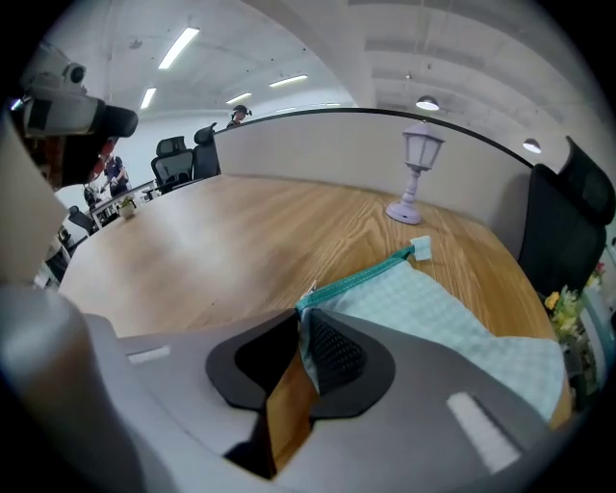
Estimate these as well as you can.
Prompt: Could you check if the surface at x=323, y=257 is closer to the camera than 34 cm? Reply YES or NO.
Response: YES.

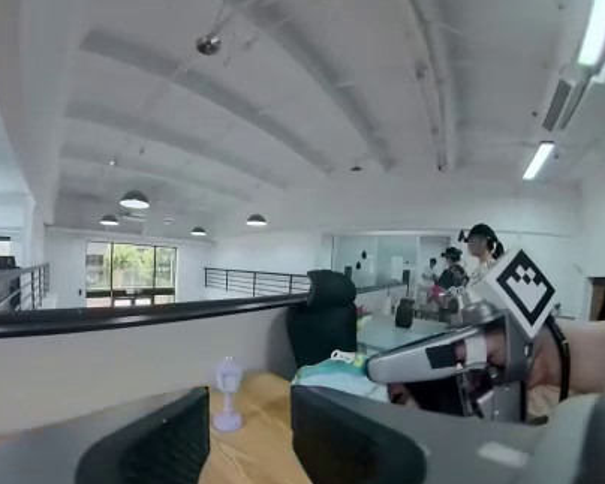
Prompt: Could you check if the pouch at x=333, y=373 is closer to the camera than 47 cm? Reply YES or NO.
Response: YES.

